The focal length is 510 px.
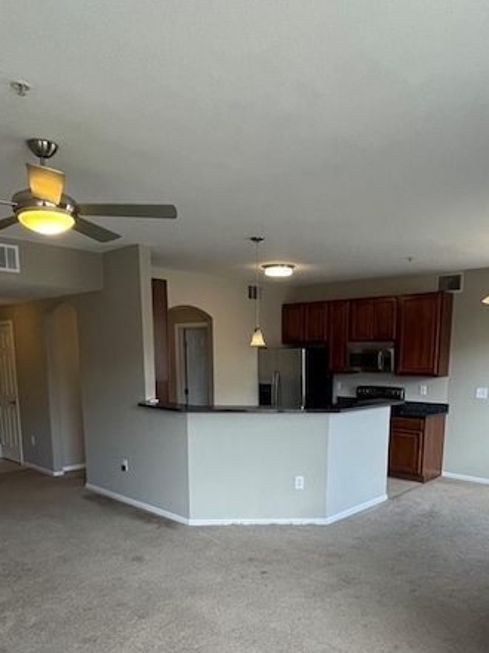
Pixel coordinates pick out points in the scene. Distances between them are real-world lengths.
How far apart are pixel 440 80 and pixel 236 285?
529cm

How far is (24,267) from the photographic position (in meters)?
5.07

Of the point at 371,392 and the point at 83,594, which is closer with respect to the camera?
the point at 83,594

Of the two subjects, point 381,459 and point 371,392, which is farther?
point 371,392

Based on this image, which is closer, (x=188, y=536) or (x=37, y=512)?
(x=188, y=536)

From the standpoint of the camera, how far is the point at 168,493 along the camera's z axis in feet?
15.6

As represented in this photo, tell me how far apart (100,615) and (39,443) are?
437 cm

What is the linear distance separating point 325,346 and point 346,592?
4.50 m

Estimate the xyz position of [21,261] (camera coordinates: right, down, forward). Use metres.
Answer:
(-2.03, -0.50, 5.05)

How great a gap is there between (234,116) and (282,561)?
115 inches

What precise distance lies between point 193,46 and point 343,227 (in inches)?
102

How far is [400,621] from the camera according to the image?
2724mm

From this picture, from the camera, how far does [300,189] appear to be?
3.45 metres

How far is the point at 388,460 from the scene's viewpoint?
625 cm

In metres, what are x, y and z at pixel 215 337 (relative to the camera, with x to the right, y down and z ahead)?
(-0.38, 0.24, 7.07)

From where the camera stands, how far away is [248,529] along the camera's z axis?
14.3ft

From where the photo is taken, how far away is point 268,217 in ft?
13.5

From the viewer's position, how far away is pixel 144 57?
2.07 metres

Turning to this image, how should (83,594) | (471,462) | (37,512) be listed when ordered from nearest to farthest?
(83,594) → (37,512) → (471,462)

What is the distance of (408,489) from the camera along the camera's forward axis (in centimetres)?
572

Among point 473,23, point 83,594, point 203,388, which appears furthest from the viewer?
point 203,388

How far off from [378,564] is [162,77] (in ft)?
10.8

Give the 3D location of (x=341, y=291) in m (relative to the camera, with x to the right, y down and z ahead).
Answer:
(1.40, -0.40, 7.52)
